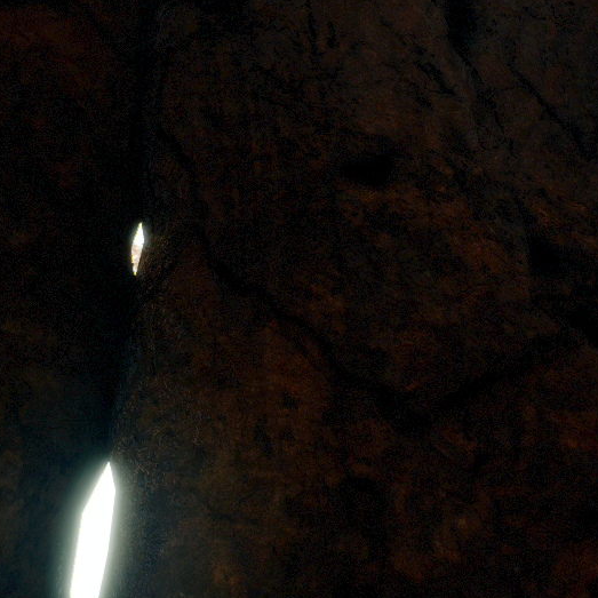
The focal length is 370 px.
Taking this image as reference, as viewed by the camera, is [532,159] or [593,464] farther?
[532,159]

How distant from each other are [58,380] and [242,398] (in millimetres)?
677

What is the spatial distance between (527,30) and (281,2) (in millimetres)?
1393

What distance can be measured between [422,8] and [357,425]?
6.47 ft

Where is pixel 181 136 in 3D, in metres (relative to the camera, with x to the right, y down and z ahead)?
(-0.53, -0.73, 1.58)

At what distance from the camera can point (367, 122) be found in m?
1.66

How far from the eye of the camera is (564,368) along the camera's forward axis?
1.37m

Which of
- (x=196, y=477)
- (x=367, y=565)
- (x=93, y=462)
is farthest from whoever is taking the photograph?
(x=93, y=462)

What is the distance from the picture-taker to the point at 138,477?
1.26 m

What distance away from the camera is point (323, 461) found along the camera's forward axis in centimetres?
117

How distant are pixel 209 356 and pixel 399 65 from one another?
1.64 m

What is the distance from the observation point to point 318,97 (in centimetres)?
162

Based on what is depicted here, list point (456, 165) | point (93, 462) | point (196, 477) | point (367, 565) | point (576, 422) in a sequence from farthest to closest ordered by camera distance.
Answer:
point (456, 165) → point (93, 462) → point (576, 422) → point (196, 477) → point (367, 565)

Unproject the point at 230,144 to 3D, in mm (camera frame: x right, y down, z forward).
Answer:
(-299, -672, 1533)

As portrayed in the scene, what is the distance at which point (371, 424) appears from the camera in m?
1.22

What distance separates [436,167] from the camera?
1.70 meters

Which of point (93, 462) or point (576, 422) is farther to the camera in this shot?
point (93, 462)

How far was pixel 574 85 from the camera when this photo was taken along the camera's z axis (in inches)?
82.4

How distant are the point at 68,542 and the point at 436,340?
1491mm

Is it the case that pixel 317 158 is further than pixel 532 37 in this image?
No

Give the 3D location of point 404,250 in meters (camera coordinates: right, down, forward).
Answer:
(0.43, -0.20, 1.53)

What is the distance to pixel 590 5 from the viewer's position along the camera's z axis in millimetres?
2017

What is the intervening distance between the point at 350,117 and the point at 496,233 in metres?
0.86
